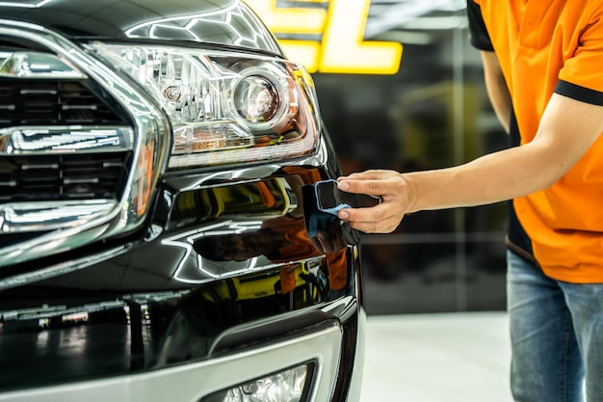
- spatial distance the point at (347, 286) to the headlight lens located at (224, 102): 0.48 metres
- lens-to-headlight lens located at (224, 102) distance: 2.26 metres
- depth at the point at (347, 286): 2.30 metres
